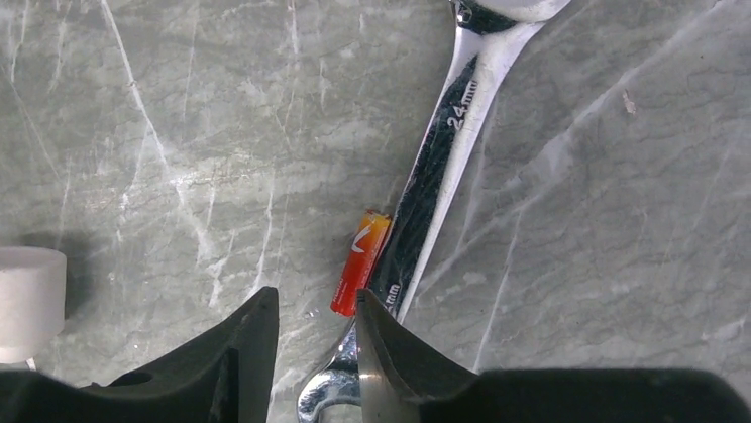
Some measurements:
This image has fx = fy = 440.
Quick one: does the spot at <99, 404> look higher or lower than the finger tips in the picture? lower
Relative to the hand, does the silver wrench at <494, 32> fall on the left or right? right
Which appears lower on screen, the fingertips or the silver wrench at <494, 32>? the fingertips
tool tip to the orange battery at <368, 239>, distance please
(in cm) 3.4
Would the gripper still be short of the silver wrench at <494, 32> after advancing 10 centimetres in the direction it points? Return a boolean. false
